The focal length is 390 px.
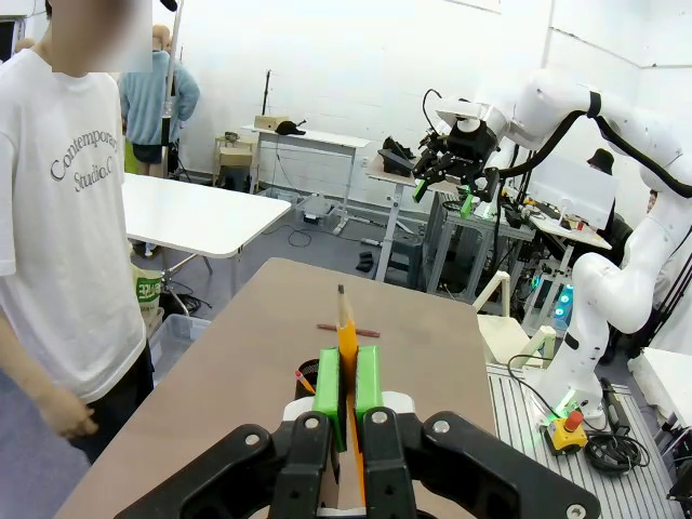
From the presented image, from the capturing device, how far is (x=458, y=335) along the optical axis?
2.978 ft

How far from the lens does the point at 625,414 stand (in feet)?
2.742

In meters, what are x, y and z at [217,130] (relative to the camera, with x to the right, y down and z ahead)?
(-1.590, -1.705, 4.472)

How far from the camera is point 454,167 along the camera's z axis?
2.155ft

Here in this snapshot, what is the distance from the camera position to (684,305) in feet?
7.075

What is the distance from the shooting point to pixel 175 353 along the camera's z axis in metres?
1.909

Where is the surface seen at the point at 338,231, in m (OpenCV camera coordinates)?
(-0.073, -0.350, 3.780)

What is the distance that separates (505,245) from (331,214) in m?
2.005

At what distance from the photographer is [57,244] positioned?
0.490 meters

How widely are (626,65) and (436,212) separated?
339.6 centimetres

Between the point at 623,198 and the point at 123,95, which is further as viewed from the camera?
the point at 623,198

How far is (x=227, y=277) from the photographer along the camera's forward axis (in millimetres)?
2844

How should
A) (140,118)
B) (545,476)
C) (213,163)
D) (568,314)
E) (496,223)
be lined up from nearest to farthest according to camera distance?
(545,476) < (496,223) < (140,118) < (568,314) < (213,163)

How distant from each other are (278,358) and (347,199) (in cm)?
375.1

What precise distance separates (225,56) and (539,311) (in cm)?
427.2

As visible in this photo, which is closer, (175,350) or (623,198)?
(175,350)

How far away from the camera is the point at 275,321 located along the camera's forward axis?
0.843m

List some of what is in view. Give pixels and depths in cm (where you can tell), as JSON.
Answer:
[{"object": "brown table", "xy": [249, 367], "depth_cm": 70.1}, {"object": "black mesh cup", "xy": [307, 375]}, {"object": "maroon pen", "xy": [369, 333], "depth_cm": 86.2}, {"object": "yellow pencil", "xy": [347, 337]}]
